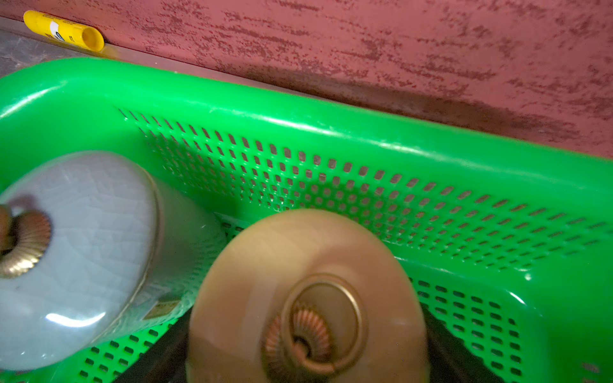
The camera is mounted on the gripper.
Along the camera's viewing axis, the spot at pixel (146, 124) is 119 millimeters out.
The spot at pixel (174, 344) has a depth from the camera of 69 millimeters.
Given the spot at pixel (358, 245) and the spot at pixel (501, 344), the farther one from the lens is the spot at pixel (501, 344).
The direct distance between the spot at pixel (501, 344) and the spot at pixel (174, 344) works out to 190 millimeters.
Of the spot at pixel (50, 105) and the spot at pixel (58, 347), the lower depth value goes to the spot at pixel (58, 347).
Relative to the camera, the spot at pixel (148, 289) sits at a depth of 86 millimeters.
In the real scene, the spot at pixel (358, 245) and the spot at pixel (148, 289) are separated by 84 millimeters, point to point.
